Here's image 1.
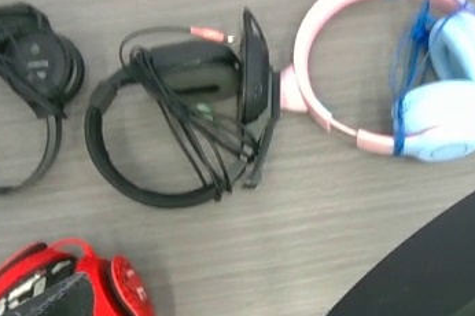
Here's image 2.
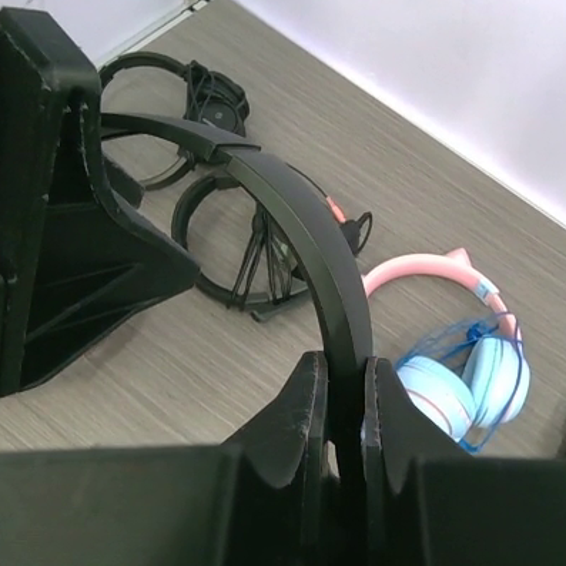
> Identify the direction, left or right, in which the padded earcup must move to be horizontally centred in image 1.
left
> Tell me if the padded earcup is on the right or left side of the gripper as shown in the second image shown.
right
